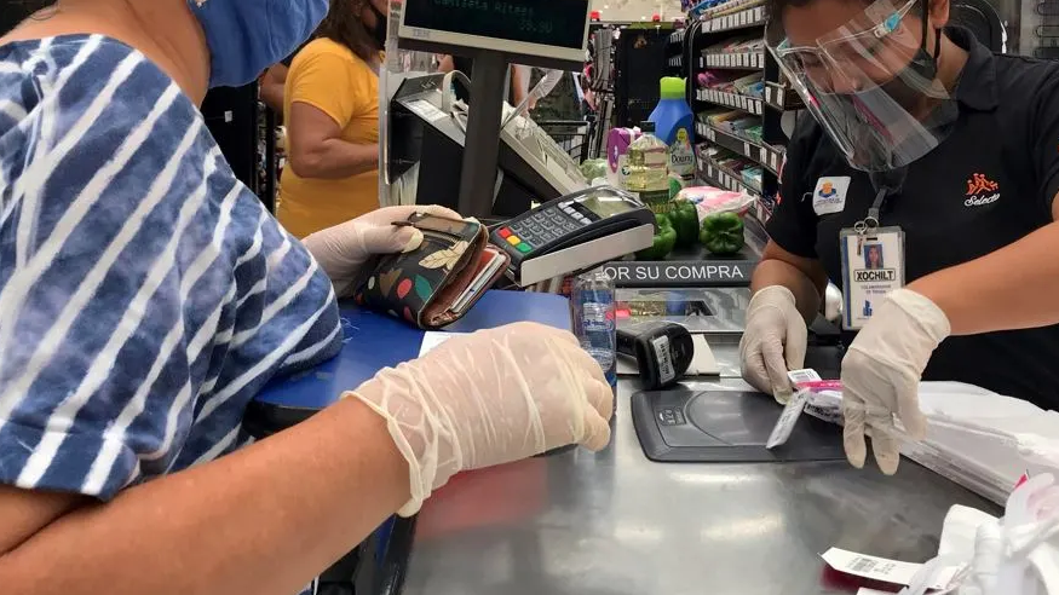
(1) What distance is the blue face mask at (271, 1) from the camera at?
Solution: Maybe 87cm.
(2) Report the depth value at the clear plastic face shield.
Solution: Roughly 124cm from the viewpoint.
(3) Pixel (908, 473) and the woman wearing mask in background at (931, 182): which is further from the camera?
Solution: The woman wearing mask in background at (931, 182) lies farther out.
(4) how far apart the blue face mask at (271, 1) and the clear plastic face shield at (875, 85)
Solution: It's about 66cm.
